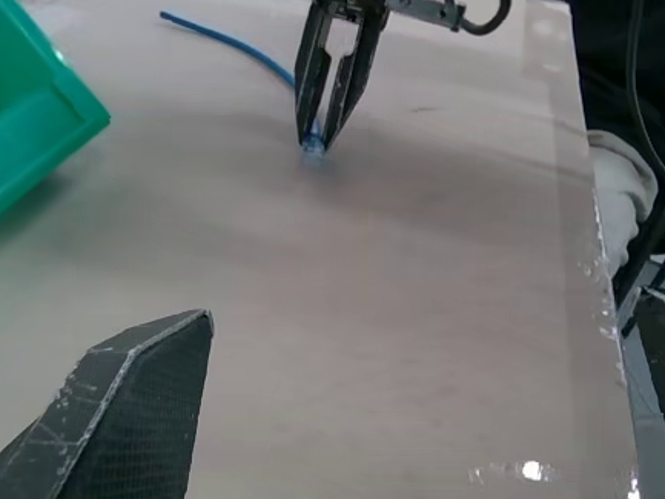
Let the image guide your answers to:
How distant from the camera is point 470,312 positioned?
241 mm

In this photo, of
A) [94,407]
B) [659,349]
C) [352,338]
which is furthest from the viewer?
[352,338]

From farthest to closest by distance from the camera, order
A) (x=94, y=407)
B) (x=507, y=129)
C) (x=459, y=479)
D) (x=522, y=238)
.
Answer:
(x=507, y=129), (x=522, y=238), (x=459, y=479), (x=94, y=407)

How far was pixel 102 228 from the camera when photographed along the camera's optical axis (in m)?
0.260

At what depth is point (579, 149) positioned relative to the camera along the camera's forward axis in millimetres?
359

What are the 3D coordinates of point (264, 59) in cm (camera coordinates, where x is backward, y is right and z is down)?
(-40.6, -4.3, -12.3)

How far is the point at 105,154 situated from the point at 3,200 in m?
0.065

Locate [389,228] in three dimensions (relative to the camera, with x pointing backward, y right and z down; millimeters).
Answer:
(-278, 26, -10)

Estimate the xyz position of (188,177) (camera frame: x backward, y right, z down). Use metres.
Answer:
(-0.294, -0.068, -0.034)

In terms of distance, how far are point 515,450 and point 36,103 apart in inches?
9.17

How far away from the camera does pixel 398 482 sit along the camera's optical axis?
0.589 feet

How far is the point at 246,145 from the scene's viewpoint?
32.1 cm

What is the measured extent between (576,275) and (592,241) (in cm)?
3.1

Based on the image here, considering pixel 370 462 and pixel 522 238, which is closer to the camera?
pixel 370 462

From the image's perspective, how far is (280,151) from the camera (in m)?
0.321

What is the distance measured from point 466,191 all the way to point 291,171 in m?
0.089

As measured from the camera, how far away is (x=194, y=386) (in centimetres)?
9.3

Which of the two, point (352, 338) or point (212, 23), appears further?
point (212, 23)

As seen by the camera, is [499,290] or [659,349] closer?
[659,349]

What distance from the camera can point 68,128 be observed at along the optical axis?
0.900ft

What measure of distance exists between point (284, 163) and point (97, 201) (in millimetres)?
91

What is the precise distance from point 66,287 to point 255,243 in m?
0.075

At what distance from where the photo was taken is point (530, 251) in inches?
10.83
